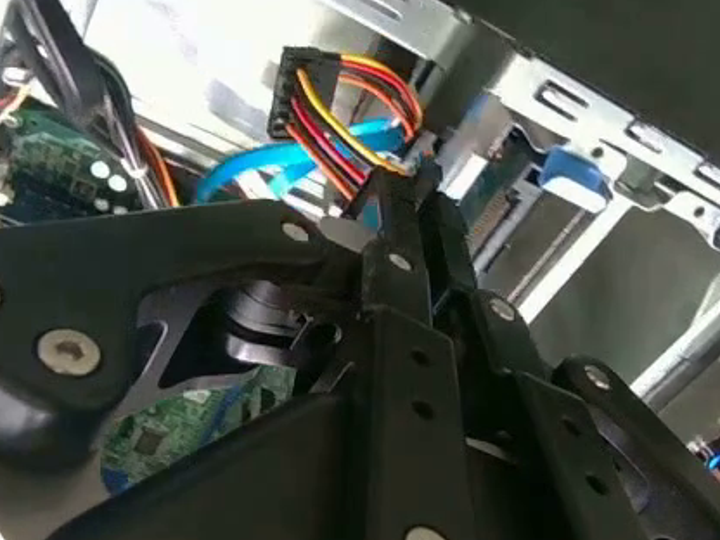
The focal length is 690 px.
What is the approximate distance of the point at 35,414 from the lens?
0.213 feet

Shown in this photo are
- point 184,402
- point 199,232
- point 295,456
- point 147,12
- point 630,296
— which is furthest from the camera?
point 184,402

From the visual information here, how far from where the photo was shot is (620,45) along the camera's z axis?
0.139 m

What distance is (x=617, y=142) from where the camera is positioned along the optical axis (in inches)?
6.24

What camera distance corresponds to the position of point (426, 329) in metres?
0.098

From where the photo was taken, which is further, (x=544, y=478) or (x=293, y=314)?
(x=293, y=314)

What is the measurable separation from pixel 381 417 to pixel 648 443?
53 millimetres

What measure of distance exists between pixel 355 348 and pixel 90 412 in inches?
1.48

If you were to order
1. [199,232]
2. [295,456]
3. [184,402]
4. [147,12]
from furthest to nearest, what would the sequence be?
1. [184,402]
2. [147,12]
3. [199,232]
4. [295,456]

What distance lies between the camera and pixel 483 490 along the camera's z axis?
8.6 cm

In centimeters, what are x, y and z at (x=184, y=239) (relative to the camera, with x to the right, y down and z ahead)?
(-2.5, -0.4, 9.7)

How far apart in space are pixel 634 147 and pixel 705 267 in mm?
68

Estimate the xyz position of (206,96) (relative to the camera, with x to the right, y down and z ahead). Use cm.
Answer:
(-7.2, -8.2, 32.3)

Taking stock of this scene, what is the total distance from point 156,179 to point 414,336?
19.6 centimetres

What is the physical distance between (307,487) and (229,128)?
28.1 cm

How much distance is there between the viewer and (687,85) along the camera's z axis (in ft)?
0.475

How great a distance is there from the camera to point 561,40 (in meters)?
0.138

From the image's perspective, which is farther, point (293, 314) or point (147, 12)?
point (147, 12)

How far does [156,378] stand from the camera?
3.76 inches

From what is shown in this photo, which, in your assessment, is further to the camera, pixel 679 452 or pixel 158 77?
pixel 158 77

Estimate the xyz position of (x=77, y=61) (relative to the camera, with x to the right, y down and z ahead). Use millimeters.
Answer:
(-79, -58, 189)

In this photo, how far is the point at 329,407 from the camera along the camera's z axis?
0.086 meters

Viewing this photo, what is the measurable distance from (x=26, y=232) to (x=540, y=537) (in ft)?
0.235
